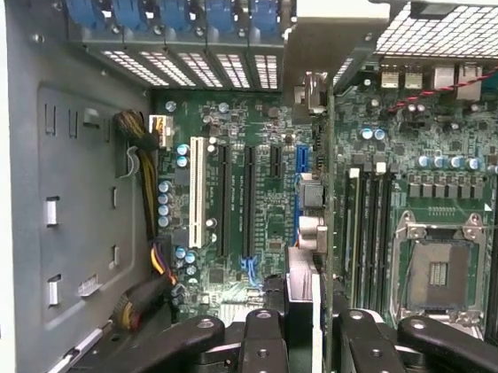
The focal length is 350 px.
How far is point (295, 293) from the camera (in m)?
0.12
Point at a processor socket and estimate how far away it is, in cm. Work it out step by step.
Location: (439, 271)
Edges: (391, 265), (484, 269)
Size in the image = √((484 − 391)² + (269 − 265)²) = 93 px
True size ≈ 7.8 cm
Distance from the camera = focal length × true size / size in the image = 350 × 7.8 / 93 = 29.4 cm
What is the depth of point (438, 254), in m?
0.28
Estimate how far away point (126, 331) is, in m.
0.21
